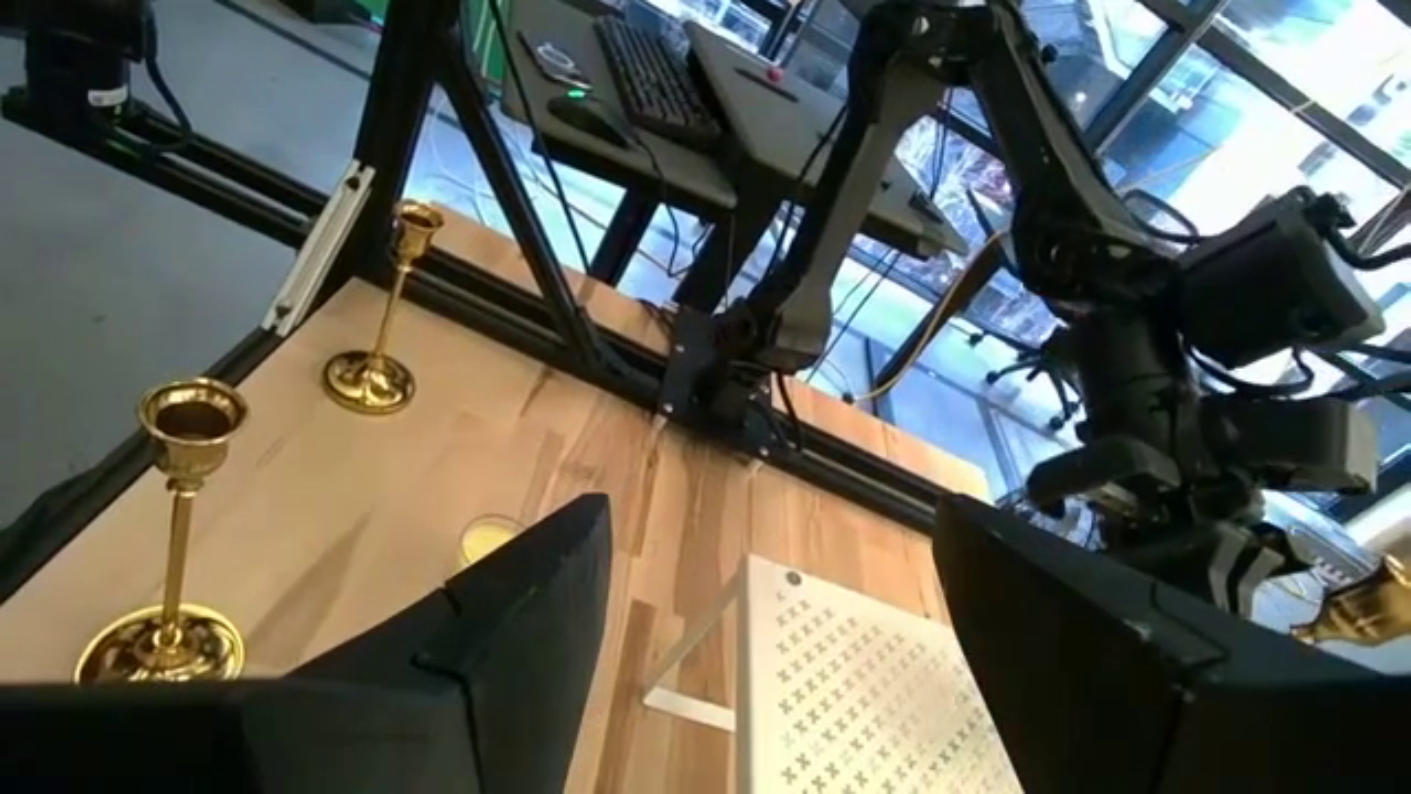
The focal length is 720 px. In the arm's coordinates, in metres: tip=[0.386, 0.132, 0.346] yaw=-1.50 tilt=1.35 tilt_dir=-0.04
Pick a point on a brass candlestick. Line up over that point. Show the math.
Brass candlestick: at (168, 642)
Spot straight below the gripper: below the picture
Offset right in the picture ≈ -0.160 m
Offset up in the picture ≈ 0.138 m
Picture right, in the arm's axes = (cos(yaw), sin(yaw)) = (cos(-1.50), sin(-1.50)) = (0.071, -0.997)
Picture up, in the arm's axes = (-sin(yaw), cos(yaw)) = (0.997, 0.071)
Move = offset right × picture right + offset up × picture up = -0.160 × (0.071, -0.997) + 0.138 × (0.997, 0.071) = (0.126, 0.169) m
Goal = tip + move = (0.386, 0.132) + (0.126, 0.169) = (0.512, 0.301) m
Distance to move = √(0.126² + 0.169²) = 0.211 m
Lined up before the move (within 0.02 m)? 0.211 ≥ 0.02, so no
